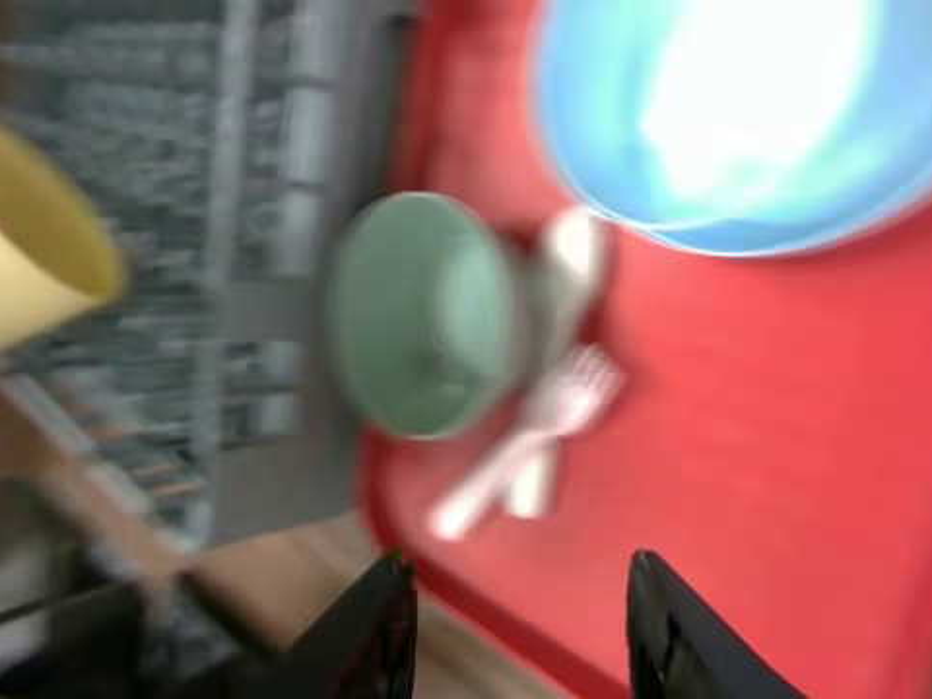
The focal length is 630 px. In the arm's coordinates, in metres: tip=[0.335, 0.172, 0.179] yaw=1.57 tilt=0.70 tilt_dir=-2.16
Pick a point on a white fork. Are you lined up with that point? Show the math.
White fork: at (585, 381)
Spot straight below the gripper: (797, 414)
Offset right in the picture ≈ -0.091 m
Offset up in the picture ≈ 0.008 m
Picture right, in the arm's axes = (cos(yaw), sin(yaw)) = (cos(1.57), sin(1.57)) = (0.001, 1.000)
Picture up, in the arm's axes = (-sin(yaw), cos(yaw)) = (-1.000, 0.001)
Move = offset right × picture right + offset up × picture up = -0.091 × (0.001, 1.000) + 0.008 × (-1.000, 0.001) = (-0.008, -0.091) m
Goal = tip + move = (0.335, 0.172) + (-0.008, -0.091) = (0.327, 0.081) m
Length of the move = √((-0.008)² + (-0.091)²) = 0.091 m
Lined up (within 0.02 m)? 0.091 ≥ 0.02, so no
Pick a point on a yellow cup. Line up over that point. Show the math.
Yellow cup: at (6, 235)
Spot straight below the gripper: (797, 414)
Offset right in the picture ≈ -0.211 m
Offset up in the picture ≈ 0.065 m
Picture right, in the arm's axes = (cos(yaw), sin(yaw)) = (cos(1.57), sin(1.57)) = (0.001, 1.000)
Picture up, in the arm's axes = (-sin(yaw), cos(yaw)) = (-1.000, 0.001)
Move = offset right × picture right + offset up × picture up = -0.211 × (0.001, 1.000) + 0.065 × (-1.000, 0.001) = (-0.065, -0.211) m
Goal = tip + move = (0.335, 0.172) + (-0.065, -0.211) = (0.270, -0.039) m
Length of the move = √((-0.065)² + (-0.211)²) = 0.221 m
Lined up already (within 0.02 m)? 0.221 ≥ 0.02, so no
